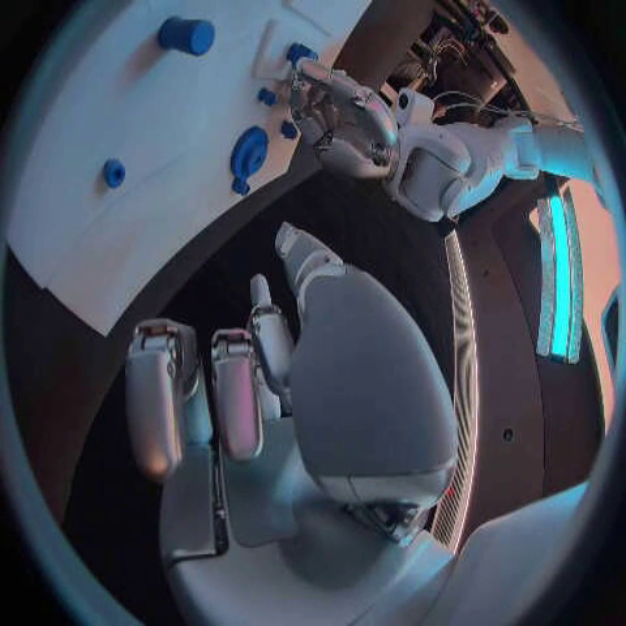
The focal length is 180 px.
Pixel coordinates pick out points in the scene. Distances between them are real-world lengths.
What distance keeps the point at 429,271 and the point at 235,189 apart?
155.9 cm

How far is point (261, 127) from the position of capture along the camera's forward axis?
0.177 m

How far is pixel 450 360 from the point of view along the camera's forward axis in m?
1.044

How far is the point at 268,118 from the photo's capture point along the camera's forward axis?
172 mm

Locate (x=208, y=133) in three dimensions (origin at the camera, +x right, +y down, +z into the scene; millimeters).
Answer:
(-96, -137, 118)

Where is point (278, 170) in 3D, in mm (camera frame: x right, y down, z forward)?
(-60, -227, 303)

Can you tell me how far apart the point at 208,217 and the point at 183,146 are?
111 millimetres

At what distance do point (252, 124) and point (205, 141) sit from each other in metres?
0.070

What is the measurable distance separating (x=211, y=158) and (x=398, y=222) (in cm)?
153.5

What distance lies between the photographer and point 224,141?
0.474 ft

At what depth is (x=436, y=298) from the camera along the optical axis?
1.191m

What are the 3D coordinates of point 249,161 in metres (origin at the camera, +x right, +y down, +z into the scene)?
(-0.074, -0.154, 0.183)

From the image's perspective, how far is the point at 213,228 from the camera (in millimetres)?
259

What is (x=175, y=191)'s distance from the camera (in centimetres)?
12.8

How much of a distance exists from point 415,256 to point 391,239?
10.75 inches

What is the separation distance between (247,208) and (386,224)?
120.4 centimetres

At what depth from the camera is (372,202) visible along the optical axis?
122.9 cm

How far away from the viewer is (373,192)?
131.7 centimetres
